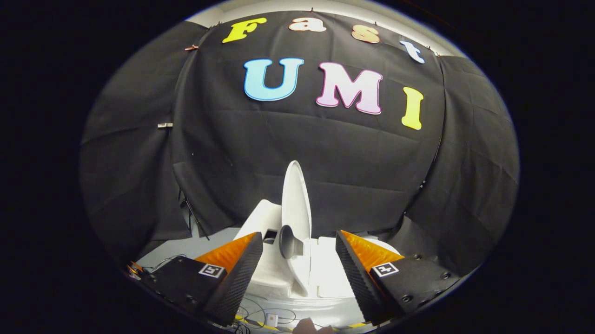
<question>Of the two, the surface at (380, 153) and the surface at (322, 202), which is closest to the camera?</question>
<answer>the surface at (380, 153)</answer>
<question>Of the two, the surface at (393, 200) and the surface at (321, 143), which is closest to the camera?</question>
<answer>the surface at (321, 143)</answer>
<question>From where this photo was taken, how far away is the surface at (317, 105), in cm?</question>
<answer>72.5 centimeters</answer>
